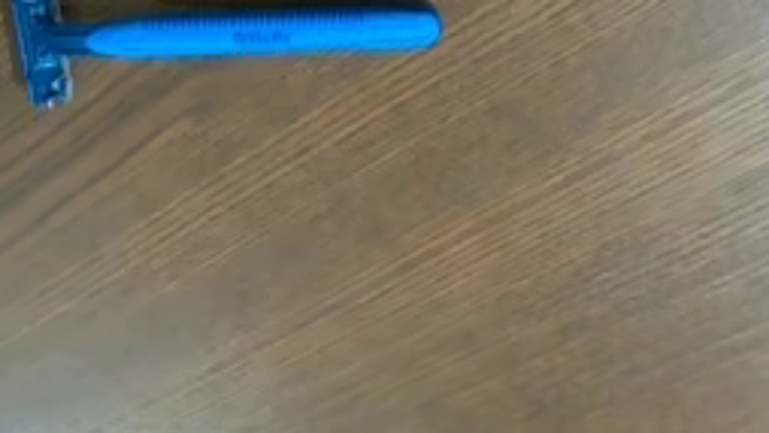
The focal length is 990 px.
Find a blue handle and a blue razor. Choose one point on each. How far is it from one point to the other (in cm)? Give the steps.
Blue handle: pixel (307, 31), depth: about 25.8 cm
Blue razor: pixel (395, 22), depth: about 25.5 cm
Offset across the image: about 2.3 cm
Depth offset = 25.8 - 25.5 = 0.3 cm
Distance = sqrt(offset across the image^2 + depth offset^2) = sqrt(2.3^2 + 0.3^2) = 2.3 cm
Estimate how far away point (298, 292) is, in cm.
30.5
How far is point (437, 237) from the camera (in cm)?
29.1
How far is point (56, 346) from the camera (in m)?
0.33
